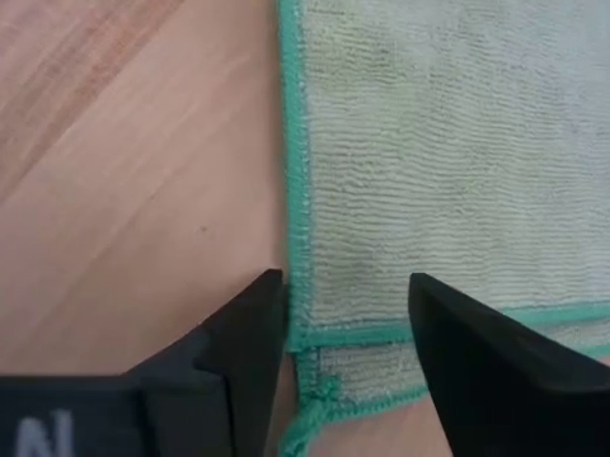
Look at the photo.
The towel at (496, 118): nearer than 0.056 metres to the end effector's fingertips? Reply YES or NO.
NO
